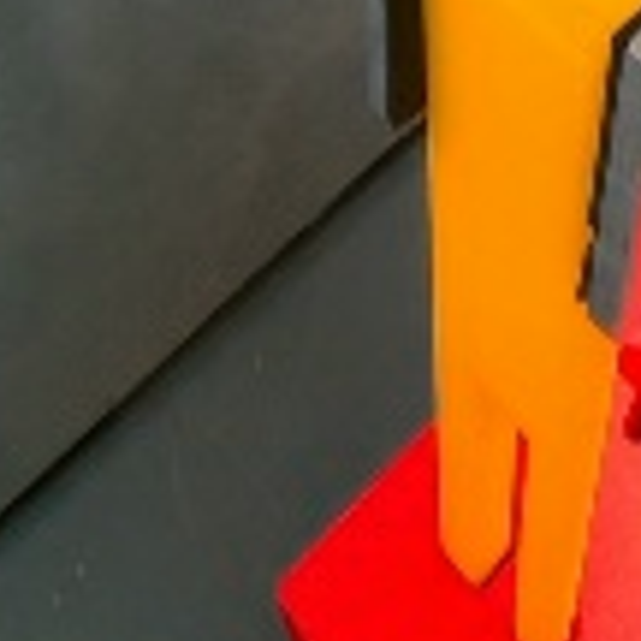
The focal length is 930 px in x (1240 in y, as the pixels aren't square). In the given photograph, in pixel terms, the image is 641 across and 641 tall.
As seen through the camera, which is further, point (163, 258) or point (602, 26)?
point (163, 258)

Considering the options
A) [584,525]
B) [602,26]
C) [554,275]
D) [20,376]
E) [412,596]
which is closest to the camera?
[602,26]

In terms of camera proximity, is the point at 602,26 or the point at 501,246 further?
the point at 501,246

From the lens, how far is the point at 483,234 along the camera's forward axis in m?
0.165

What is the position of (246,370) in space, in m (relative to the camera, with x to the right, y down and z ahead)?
(-0.026, 0.014, 0.351)

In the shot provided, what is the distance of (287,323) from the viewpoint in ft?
1.173

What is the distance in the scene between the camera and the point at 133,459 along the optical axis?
34.0 cm

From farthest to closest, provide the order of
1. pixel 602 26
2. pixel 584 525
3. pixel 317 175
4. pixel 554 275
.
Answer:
pixel 317 175 → pixel 584 525 → pixel 554 275 → pixel 602 26

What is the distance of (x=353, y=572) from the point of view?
25.4 centimetres

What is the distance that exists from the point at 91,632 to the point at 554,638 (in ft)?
0.523

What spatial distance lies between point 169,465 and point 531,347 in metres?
0.193

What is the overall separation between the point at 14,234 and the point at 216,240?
0.067 meters

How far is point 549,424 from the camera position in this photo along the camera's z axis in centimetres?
17.5

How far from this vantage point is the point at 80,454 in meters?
0.344

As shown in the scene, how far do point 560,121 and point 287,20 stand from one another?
231mm

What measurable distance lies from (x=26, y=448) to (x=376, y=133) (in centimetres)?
15.6

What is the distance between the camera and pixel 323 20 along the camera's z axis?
0.358m

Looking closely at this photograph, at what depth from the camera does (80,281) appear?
1.083ft

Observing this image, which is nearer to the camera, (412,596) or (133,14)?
(412,596)

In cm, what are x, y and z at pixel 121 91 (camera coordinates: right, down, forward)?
(-6.6, -5.8, 33.0)

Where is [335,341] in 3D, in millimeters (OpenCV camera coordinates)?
(7, 6, 352)

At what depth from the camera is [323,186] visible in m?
0.365
